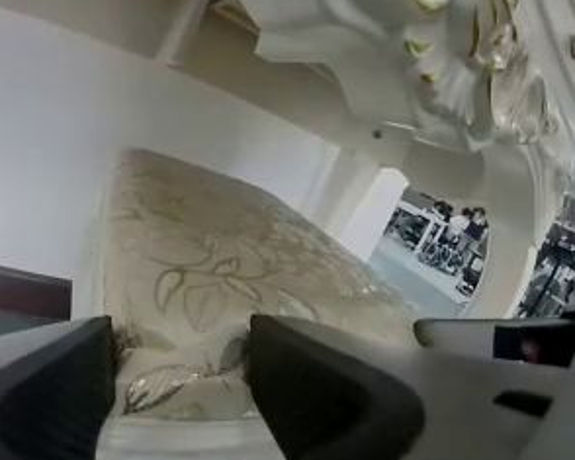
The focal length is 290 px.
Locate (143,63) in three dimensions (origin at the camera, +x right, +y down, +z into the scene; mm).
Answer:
(-199, -245, 353)

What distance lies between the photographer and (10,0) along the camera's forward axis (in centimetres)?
17.7

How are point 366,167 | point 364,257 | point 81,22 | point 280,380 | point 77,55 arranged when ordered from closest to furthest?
point 280,380 < point 81,22 < point 77,55 < point 366,167 < point 364,257

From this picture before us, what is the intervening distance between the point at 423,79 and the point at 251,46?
383 millimetres

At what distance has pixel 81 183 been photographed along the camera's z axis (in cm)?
39.2

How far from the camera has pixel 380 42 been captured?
67 mm

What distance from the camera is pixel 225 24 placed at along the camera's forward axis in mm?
338

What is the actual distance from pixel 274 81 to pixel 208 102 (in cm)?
11.6

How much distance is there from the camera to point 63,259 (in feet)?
1.440

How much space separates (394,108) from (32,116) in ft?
1.502

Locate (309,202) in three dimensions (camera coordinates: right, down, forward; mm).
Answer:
(52, -61, 699)

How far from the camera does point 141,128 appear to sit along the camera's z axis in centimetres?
40.7

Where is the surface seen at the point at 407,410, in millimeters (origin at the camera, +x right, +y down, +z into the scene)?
(25, 34, 57)

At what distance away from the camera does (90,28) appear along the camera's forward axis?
0.259m

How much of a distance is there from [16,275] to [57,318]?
0.128 meters

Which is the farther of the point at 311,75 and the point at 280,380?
the point at 311,75

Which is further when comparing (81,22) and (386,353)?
(81,22)

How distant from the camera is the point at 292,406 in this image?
3.26 inches

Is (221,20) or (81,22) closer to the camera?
(81,22)

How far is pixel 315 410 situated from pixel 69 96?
1.506ft

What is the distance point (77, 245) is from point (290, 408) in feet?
1.692

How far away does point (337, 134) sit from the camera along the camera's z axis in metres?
0.575

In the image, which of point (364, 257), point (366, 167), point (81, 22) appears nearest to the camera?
point (81, 22)
